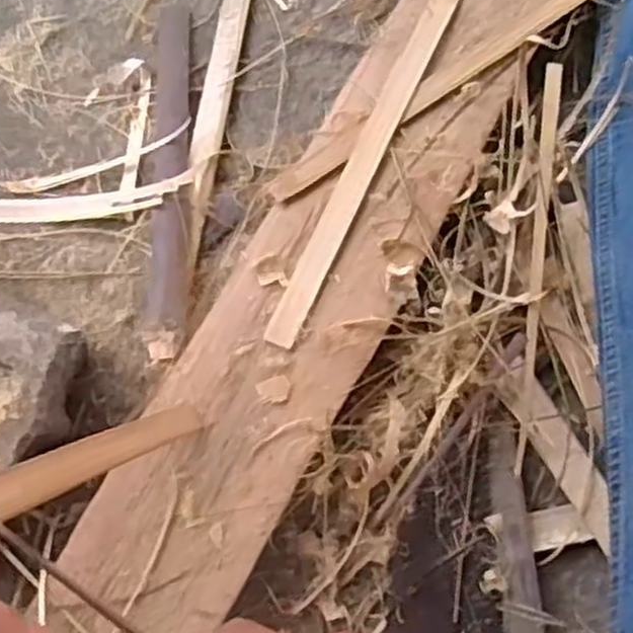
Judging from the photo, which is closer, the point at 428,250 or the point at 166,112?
the point at 428,250

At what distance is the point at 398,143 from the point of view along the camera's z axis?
64.8cm

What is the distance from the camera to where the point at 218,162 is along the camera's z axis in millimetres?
703

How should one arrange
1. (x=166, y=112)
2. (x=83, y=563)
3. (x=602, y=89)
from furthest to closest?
(x=166, y=112) → (x=602, y=89) → (x=83, y=563)

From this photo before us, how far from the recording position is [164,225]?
67.6 centimetres

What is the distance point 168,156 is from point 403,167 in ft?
0.672

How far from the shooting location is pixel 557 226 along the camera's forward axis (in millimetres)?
626

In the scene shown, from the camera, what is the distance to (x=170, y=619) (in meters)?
0.575

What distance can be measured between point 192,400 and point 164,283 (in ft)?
0.357

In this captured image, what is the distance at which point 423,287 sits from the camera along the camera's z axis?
61.7 cm

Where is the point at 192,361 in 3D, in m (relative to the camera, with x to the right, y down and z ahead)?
(-0.094, 0.034, 0.618)

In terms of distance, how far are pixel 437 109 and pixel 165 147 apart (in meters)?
0.234

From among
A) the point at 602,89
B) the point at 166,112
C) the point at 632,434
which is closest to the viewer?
the point at 632,434

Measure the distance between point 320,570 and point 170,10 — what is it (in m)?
0.516

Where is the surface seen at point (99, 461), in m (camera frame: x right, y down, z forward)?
(-0.126, 0.084, 0.474)

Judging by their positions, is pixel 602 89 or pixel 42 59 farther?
pixel 42 59

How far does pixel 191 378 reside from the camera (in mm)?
614

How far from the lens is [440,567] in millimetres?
599

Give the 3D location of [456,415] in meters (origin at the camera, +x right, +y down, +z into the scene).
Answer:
(0.105, 0.075, 0.607)

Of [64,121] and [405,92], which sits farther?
[64,121]

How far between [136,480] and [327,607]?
0.171m

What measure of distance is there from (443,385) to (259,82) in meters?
0.327

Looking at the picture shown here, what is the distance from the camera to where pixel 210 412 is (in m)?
0.612
